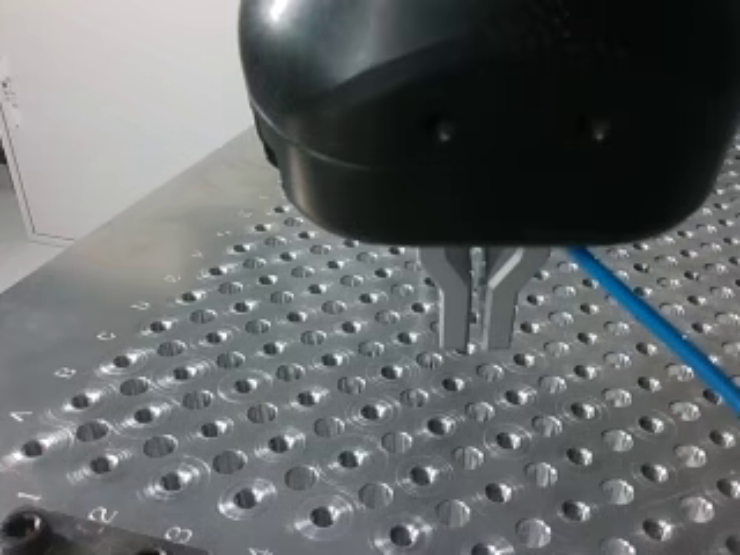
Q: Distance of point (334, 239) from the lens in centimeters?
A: Around 30.1 cm.
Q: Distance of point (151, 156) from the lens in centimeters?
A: Around 148.5 cm.
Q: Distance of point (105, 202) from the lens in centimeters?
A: Around 158.5 cm.
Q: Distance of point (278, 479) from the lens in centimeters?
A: Around 18.3 cm.
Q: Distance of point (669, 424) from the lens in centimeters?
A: Around 20.3 cm.
